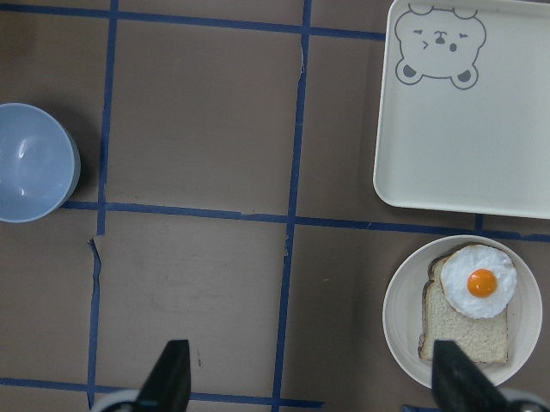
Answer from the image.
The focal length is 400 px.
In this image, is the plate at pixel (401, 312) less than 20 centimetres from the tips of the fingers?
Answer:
no
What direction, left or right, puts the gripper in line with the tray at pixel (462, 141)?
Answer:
Right, I think.
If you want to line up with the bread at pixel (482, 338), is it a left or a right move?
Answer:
Right, no doubt.
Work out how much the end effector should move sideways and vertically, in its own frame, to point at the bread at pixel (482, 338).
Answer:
The sideways and vertical offset from the gripper's axis to the bread at pixel (482, 338) is 10 inches to the right and 6 inches down.
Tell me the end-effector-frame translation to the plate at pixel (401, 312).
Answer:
The gripper should go 6 inches to the right, 4 inches down and 13 inches forward.
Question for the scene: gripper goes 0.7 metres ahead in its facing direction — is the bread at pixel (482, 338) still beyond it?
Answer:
no
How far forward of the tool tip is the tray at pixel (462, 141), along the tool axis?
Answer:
14 inches in the pointing direction.
